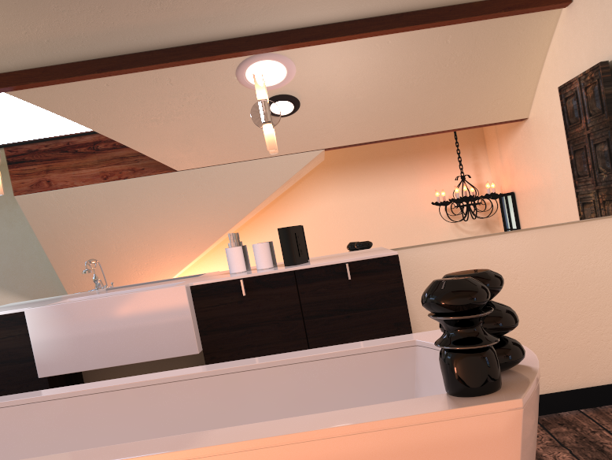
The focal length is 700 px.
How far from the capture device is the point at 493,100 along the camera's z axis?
10.1ft

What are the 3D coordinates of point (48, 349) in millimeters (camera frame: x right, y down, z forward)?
(-979, 454, 2665)

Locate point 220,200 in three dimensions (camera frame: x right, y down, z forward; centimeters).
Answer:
(-37, -13, 309)

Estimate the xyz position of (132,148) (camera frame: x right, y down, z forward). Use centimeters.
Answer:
(-76, -35, 310)

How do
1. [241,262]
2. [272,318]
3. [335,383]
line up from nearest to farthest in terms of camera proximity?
1. [335,383]
2. [272,318]
3. [241,262]

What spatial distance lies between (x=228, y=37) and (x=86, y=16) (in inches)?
24.5

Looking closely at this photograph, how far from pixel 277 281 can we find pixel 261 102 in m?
0.80

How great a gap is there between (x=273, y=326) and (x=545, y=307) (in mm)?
1249

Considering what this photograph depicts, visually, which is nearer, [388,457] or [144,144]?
[388,457]

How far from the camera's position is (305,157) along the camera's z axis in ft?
10.1

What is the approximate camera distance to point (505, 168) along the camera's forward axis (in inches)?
120

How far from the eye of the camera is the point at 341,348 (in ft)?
6.11

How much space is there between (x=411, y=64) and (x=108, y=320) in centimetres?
167

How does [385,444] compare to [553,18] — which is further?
[553,18]

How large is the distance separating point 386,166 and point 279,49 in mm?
694

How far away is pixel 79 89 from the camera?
3.11 m

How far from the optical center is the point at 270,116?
3.02 m

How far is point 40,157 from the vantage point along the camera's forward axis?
10.2 ft

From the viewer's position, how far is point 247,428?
4.00ft

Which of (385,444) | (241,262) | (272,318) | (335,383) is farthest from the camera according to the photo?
(241,262)

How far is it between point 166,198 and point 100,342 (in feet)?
2.39

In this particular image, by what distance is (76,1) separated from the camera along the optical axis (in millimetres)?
3128
